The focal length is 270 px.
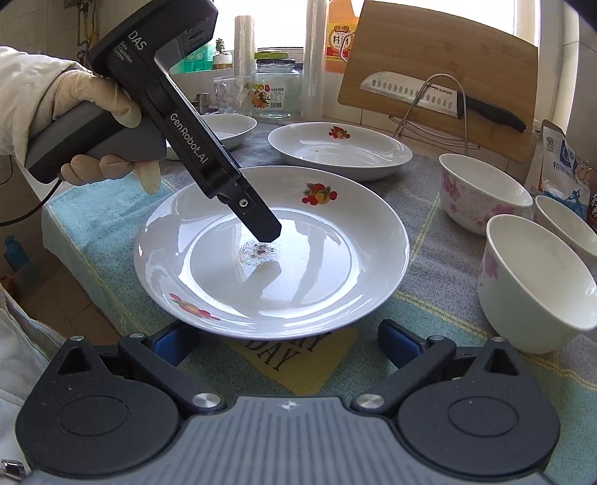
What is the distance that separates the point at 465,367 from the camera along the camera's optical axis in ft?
0.243

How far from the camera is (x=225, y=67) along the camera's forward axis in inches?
26.14

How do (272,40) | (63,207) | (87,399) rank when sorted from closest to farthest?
(87,399), (63,207), (272,40)

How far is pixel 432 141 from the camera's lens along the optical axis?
464 mm

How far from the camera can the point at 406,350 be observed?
0.098 metres

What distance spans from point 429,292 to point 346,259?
0.210 ft

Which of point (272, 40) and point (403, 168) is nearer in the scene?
point (403, 168)

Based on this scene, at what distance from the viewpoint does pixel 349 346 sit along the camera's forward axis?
0.145 m

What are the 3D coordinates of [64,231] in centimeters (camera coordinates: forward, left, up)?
(22.1, 23.6, 2.6)

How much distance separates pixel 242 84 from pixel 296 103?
0.142 metres

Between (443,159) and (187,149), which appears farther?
(443,159)

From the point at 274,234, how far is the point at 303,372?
0.093 metres

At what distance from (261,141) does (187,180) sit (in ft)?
0.497

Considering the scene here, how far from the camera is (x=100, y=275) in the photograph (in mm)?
177

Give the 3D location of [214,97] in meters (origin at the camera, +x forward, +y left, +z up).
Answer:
(0.691, 0.215, 0.459)

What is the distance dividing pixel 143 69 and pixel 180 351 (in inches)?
6.12

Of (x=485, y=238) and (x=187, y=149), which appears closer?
(x=187, y=149)

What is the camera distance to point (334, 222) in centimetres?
22.2

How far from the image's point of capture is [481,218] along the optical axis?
0.204 metres

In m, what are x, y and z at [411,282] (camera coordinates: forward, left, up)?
(0.183, -0.087, -0.019)

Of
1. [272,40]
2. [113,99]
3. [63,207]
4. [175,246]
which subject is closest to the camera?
[113,99]

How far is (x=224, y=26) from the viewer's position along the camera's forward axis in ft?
2.137

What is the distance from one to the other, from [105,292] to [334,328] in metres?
0.167
